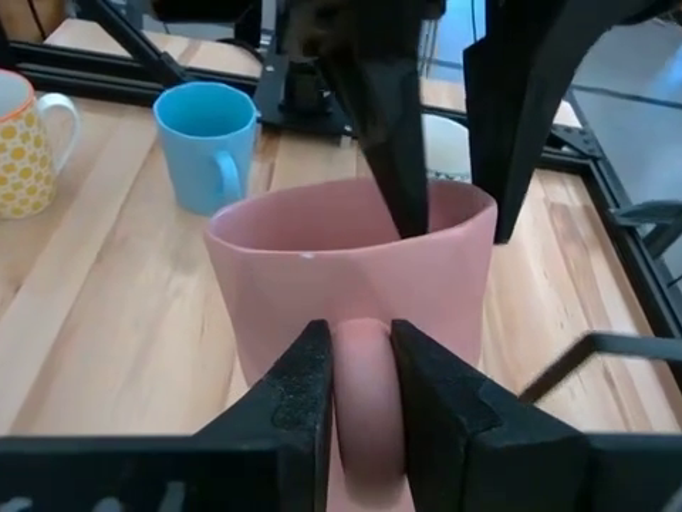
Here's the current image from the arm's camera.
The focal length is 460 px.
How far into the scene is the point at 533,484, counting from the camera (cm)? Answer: 4.9 centimetres
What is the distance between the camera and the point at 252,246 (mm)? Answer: 158 millimetres
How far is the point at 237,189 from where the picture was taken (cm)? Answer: 42.2 centimetres
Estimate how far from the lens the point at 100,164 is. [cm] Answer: 47.2 centimetres
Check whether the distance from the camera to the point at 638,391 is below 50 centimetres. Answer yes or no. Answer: Yes
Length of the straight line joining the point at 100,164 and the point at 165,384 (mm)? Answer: 268 millimetres
